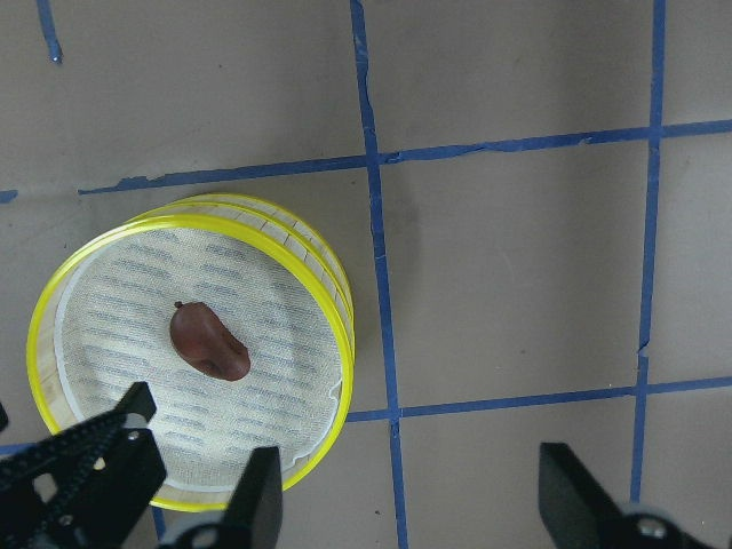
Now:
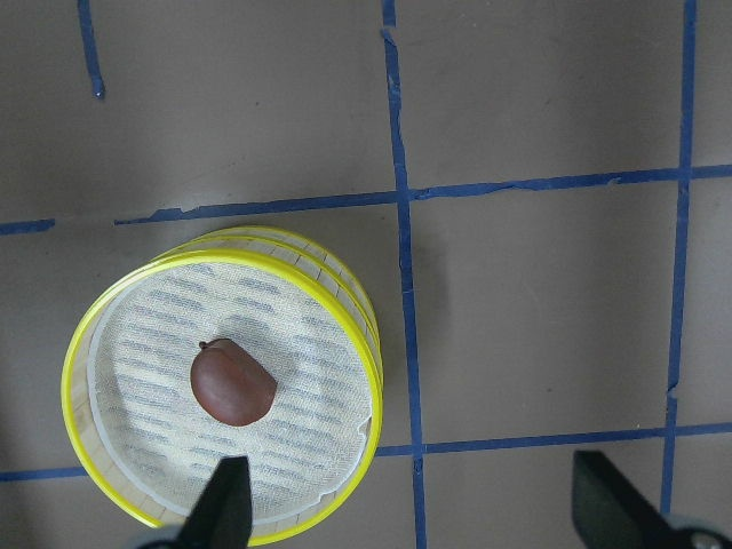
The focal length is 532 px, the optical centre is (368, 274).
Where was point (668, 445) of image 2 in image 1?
[639, 403]
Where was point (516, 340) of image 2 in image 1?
[489, 303]
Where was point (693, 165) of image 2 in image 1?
[664, 123]
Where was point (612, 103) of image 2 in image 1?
[582, 61]
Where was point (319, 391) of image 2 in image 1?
[291, 357]
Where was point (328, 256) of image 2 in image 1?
[299, 222]
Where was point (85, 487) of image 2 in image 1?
hidden
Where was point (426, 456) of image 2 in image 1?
[402, 420]
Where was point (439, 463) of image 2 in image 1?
[415, 427]
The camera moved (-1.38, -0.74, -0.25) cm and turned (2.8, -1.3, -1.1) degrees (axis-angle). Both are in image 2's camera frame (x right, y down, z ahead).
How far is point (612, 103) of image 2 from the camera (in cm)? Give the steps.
In image 1: (582, 61)
Lens distortion: small
Corrected for the turn = (582, 61) rotated by (-2.8, 1.3, 1.1) degrees = (596, 93)
Shift in x = 596 - 612 = -16 px
Pixels from centre = 596 - 368 = 228 px
Depth = (focal length * move right - pixels from centre * move ahead) / shift = (532 * (-1.38) - 228 * (-0.25)) / (-16) = (-734.16 - (-57)) / (-16) = -677.16 / (-16) = 42.3 cm
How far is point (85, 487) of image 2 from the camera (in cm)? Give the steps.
In image 1: hidden, so can't triangulate
Depth by eye: about 51.7 cm
